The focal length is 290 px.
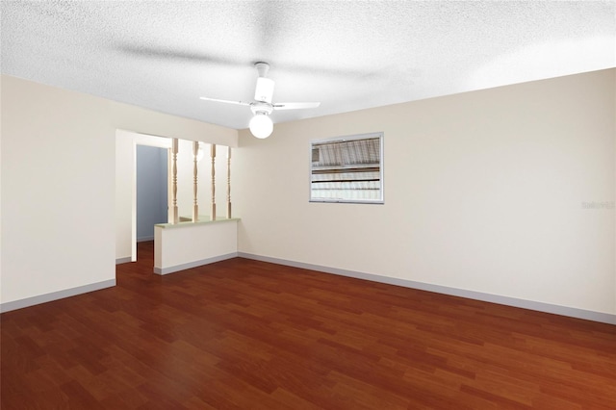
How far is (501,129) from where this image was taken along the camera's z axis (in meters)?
3.43

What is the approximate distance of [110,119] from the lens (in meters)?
4.04

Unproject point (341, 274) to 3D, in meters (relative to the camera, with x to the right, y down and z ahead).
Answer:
(0.53, 1.12, 4.70)

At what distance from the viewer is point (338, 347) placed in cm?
249

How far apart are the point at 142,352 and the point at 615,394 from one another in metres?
3.40

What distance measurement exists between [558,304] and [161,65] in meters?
4.85

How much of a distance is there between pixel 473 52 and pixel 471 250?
226 centimetres

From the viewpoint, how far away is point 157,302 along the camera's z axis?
3482mm

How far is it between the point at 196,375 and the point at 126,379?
47 centimetres

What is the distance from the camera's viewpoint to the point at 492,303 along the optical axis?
3514 mm

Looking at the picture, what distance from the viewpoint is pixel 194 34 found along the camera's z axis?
2273 millimetres

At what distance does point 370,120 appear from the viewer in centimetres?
439

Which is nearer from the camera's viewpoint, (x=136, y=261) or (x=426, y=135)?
(x=426, y=135)

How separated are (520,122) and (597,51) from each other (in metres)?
0.89

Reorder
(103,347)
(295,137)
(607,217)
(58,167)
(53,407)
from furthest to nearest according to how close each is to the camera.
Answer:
(295,137)
(58,167)
(607,217)
(103,347)
(53,407)

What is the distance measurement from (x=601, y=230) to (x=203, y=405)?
155 inches

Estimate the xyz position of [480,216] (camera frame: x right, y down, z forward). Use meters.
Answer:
(2.11, 0.13, 3.58)

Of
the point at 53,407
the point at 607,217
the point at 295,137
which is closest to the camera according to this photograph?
the point at 53,407

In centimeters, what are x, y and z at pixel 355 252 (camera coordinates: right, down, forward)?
(74, 74, 456)

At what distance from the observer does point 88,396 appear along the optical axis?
188cm

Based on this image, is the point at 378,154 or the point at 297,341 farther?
the point at 378,154

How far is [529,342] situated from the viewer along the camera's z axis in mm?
2600

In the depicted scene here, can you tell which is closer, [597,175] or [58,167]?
[597,175]
